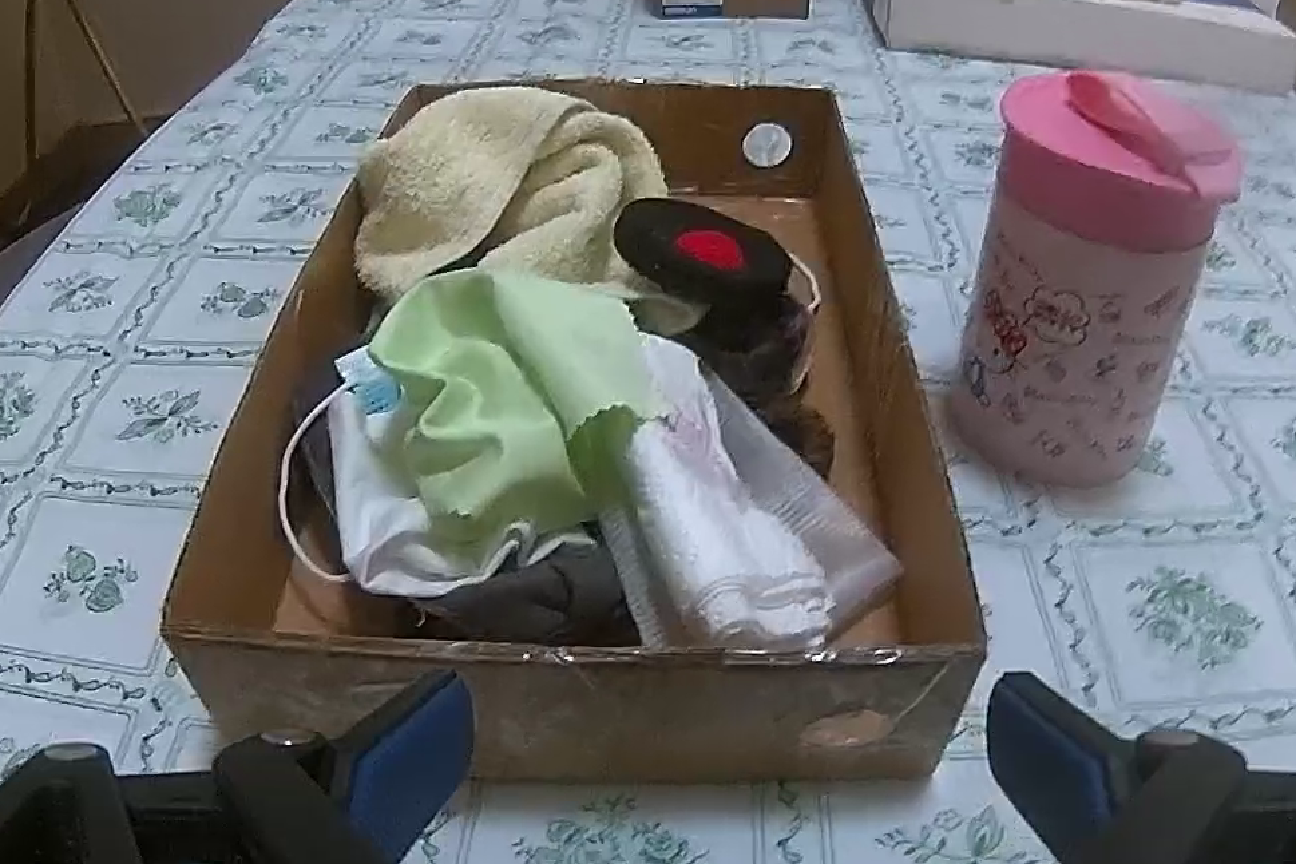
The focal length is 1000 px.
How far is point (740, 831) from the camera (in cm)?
26.5
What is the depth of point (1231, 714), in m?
0.299
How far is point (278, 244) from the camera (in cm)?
47.8
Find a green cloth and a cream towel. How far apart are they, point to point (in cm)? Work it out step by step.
Green cloth: at (523, 379), depth ~ 28.3 cm
Cream towel: at (515, 174), depth ~ 39.4 cm
Gap across the image ~ 9.6 cm
Depth gap = 39.4 - 28.3 = 11.1 cm
Straight-line distance = sqrt(gap across the image**2 + depth gap**2) = sqrt(9.6**2 + 11.1**2) = 14.7 cm
